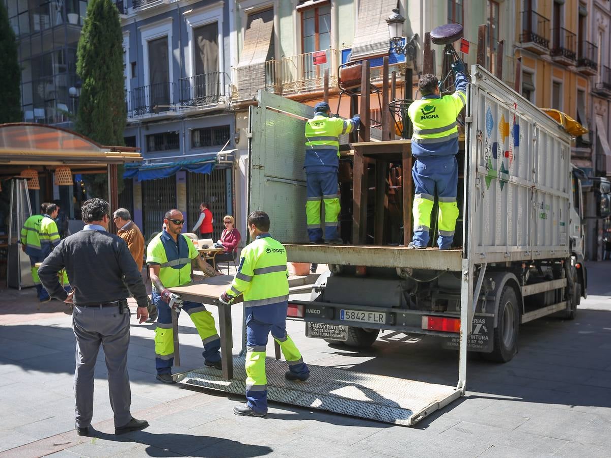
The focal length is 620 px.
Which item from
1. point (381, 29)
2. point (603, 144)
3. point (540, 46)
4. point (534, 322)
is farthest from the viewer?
point (603, 144)

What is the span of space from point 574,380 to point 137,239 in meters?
5.51

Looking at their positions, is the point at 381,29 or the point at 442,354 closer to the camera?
the point at 442,354

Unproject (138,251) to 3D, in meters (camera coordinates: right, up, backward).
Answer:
(-2.25, -0.30, -8.32)

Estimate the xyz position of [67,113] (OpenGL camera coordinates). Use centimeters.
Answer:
(-775, 376, -2009)

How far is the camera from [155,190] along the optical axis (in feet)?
74.9

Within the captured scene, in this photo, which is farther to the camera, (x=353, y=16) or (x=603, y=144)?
(x=603, y=144)

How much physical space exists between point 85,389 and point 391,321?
2.93 metres

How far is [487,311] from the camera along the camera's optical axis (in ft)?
20.8

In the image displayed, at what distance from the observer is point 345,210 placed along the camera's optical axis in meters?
7.92

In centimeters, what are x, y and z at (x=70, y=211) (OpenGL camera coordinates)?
(-946, 71, -2478)

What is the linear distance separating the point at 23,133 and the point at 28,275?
2835 millimetres

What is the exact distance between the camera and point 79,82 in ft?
81.1

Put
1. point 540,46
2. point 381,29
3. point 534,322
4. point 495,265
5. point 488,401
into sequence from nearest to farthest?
1. point 488,401
2. point 495,265
3. point 534,322
4. point 381,29
5. point 540,46

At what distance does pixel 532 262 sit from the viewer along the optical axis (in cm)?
844

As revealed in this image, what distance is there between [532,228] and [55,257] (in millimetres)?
5728

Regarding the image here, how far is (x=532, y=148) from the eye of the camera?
25.4ft

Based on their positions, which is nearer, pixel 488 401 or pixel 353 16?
pixel 488 401

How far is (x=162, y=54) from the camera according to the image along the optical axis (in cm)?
2261

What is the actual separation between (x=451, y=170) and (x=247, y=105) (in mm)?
14135

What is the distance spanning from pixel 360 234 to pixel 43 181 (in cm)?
1490

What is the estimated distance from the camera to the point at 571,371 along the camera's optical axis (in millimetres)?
6639

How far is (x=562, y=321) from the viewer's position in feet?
33.1
